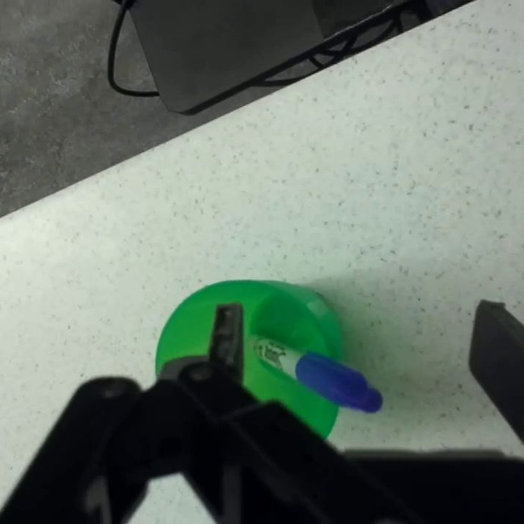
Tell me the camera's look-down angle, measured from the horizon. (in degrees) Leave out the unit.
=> 70
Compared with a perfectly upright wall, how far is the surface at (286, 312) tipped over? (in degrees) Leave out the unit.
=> 83
